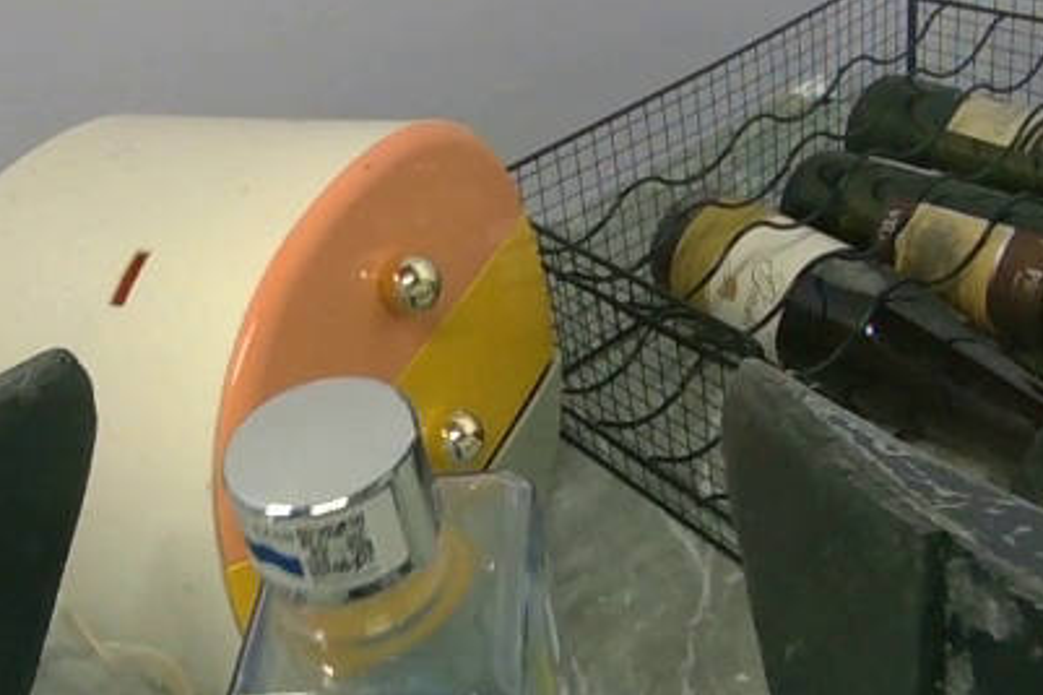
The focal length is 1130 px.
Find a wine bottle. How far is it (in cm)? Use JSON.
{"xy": [961, 238], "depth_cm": 59.4}
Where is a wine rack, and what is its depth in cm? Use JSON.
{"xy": [641, 433], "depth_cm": 61.8}
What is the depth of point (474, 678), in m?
0.182
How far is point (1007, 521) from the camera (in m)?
0.090
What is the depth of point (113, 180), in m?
0.431
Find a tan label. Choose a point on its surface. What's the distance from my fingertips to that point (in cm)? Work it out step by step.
Where the fingertips would meet: at (403, 378), depth ≈ 14.9 cm
Tan label: at (992, 121), depth ≈ 67.6 cm
Forward = object depth − fingertip depth = 67.6 − 14.9 = 52.7 cm
Right of the fingertips ≈ 33.4 cm
Down from the fingertips ≈ -9.3 cm
Distance = √(forward² + right² + down²) = √(52.7² + 33.4² + (-9.3)²) = 63.1 cm
